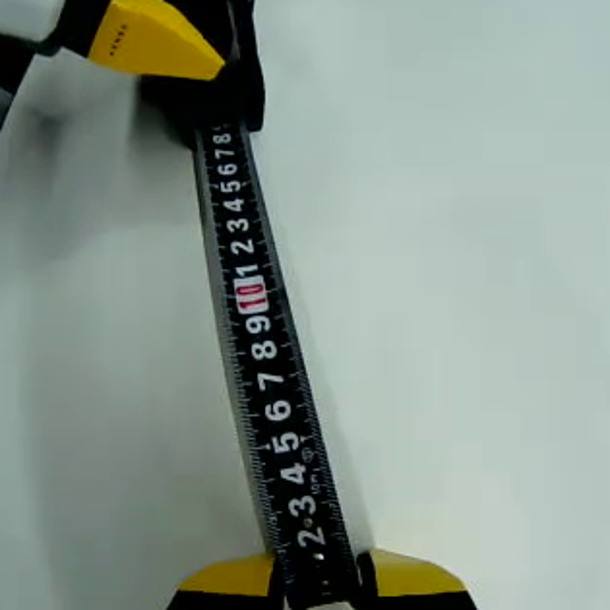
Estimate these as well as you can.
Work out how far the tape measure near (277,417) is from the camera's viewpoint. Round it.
roughly 12cm
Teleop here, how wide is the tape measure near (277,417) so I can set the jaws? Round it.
roughly 2cm
